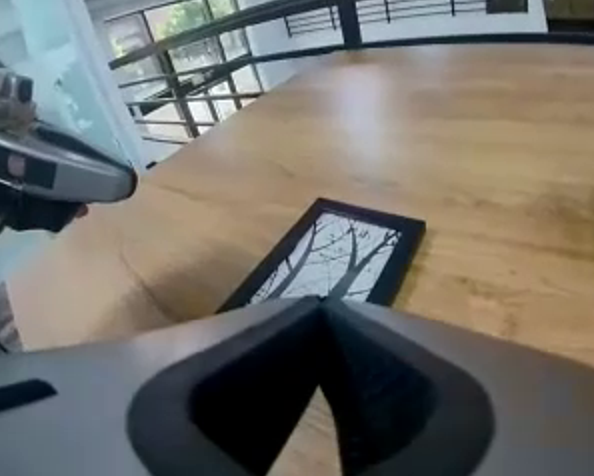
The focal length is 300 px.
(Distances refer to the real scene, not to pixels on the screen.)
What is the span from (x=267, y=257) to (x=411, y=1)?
6526 mm

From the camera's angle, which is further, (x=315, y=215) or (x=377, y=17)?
(x=377, y=17)

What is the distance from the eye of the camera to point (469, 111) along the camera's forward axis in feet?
1.231

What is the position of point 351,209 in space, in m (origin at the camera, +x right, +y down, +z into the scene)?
(0.052, -0.027, 0.290)

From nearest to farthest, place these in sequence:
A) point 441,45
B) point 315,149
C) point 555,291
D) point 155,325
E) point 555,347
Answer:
1. point 555,347
2. point 555,291
3. point 155,325
4. point 315,149
5. point 441,45

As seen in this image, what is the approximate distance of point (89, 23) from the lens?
1.672 m

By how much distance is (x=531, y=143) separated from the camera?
0.947ft

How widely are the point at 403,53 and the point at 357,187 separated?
0.591 metres

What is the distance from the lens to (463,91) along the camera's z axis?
1.399 ft

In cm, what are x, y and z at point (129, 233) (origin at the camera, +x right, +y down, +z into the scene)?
(-22.0, 0.2, 37.9)

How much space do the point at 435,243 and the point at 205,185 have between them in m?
0.313

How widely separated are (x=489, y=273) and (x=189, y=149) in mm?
516

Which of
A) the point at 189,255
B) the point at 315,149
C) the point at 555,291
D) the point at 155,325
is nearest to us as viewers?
the point at 555,291

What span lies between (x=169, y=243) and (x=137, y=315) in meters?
0.095

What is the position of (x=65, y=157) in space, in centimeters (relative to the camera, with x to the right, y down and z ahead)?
(-15.5, -4.4, 17.1)

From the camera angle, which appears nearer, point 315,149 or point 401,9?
point 315,149

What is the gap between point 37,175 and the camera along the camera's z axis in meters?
0.164

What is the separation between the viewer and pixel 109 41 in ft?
12.106

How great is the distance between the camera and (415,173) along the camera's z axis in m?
0.315

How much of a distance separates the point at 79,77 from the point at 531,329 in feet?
9.839

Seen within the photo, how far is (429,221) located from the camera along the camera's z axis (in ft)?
0.865

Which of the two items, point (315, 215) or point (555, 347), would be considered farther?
point (315, 215)

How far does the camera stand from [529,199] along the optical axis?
0.240m
